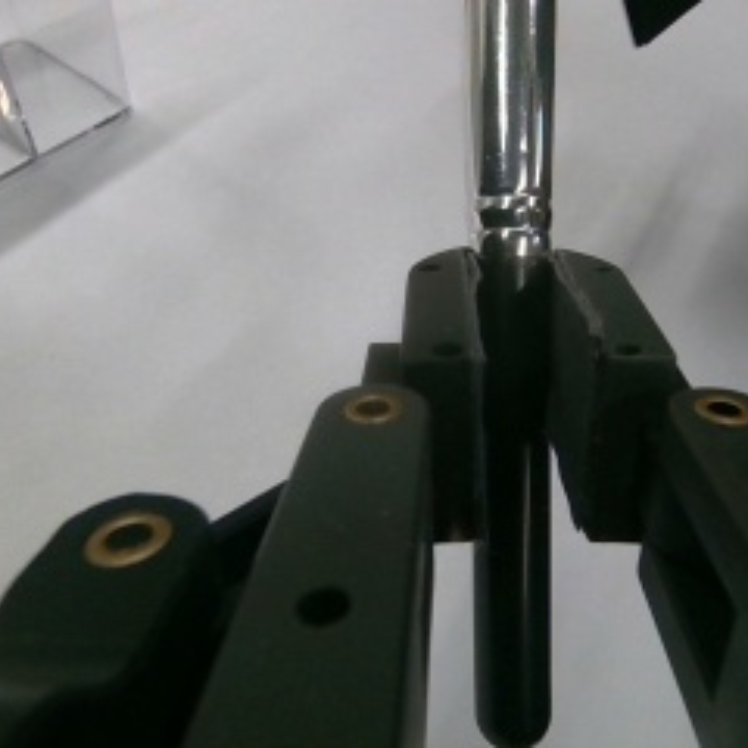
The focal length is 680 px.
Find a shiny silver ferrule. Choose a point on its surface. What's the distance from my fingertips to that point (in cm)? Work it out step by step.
Where the fingertips would meet: at (500, 345), depth: about 10.8 cm
Shiny silver ferrule: at (497, 107), depth: about 9.1 cm
Forward = object depth - fingertip depth = 9.1 - 10.8 = -1.7 cm
Right of the fingertips: about -0.1 cm
Down from the fingertips: about -3.1 cm
Distance = sqrt(forward^2 + right^2 + down^2) = sqrt((-1.7)^2 + (-0.1)^2 + (-3.1)^2) = 3.5 cm
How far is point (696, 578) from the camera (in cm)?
7.7
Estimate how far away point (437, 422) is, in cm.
8.3
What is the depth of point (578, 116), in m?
0.314
